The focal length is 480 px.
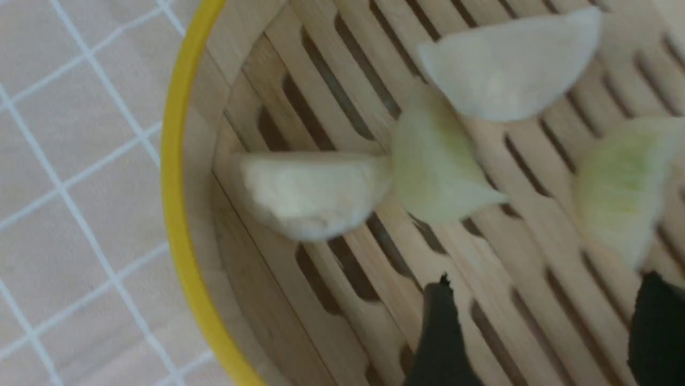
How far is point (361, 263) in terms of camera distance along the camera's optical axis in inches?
7.90

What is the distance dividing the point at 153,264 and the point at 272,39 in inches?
4.31

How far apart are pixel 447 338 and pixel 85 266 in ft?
0.548

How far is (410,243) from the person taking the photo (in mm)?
201

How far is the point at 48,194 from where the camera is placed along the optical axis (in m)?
0.212

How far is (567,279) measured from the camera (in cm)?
19.7

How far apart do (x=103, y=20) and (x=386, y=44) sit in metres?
0.130

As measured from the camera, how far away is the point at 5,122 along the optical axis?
0.713ft

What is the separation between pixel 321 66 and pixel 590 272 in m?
0.140

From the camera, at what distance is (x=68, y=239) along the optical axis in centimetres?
20.8

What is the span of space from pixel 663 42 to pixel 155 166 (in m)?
0.227

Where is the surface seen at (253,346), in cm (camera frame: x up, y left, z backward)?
(-5.9, 3.6, -19.5)

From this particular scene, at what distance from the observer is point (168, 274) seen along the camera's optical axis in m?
0.205

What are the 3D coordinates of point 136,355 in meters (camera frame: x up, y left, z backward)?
(-0.064, 0.085, -0.201)

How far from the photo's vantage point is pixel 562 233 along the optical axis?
0.200 meters

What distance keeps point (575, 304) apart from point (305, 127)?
0.431 ft

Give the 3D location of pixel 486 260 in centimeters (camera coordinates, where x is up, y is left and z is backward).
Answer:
(-2.5, -5.9, -19.9)

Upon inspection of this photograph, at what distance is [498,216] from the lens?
201 mm
